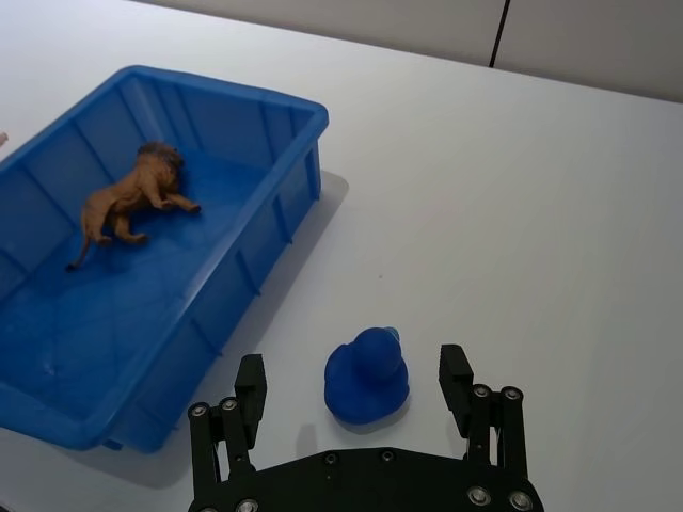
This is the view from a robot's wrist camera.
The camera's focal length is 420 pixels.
**Question:** Looking at this photo, what's the depth of the box located at (219, 95) in cm? Answer in a sentence.
**Answer:** The z-distance from the camera to the box located at (219, 95) is 30.6 cm.

**Question:** Which is nearer to the camera, would you say: the small blue duck-shaped toy located at (365, 371) or the spot at (462, 48)? Answer in a sentence.
**Answer:** For the small blue duck-shaped toy located at (365, 371) versus the spot at (462, 48), closer to the camera is the small blue duck-shaped toy located at (365, 371).

**Question:** Using depth, how far is the spot at (393, 376) from the spot at (344, 386) in cm? Answer in a sentence.
**Answer:** The spot at (344, 386) lies at a distance from the spot at (393, 376) of about 2.6 cm.

